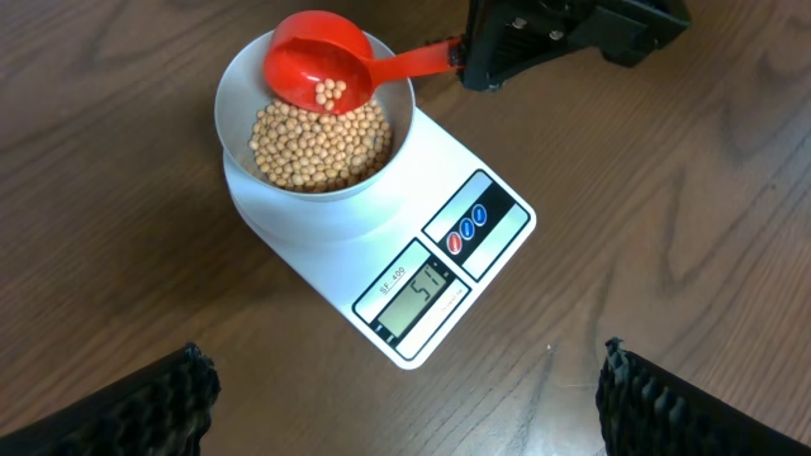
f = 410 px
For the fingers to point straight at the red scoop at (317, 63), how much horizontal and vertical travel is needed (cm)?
Left: 5.4 cm and up: 5.3 cm.

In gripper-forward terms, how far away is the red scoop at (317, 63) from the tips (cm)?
19.0 cm.

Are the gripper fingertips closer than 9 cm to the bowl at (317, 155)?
No.

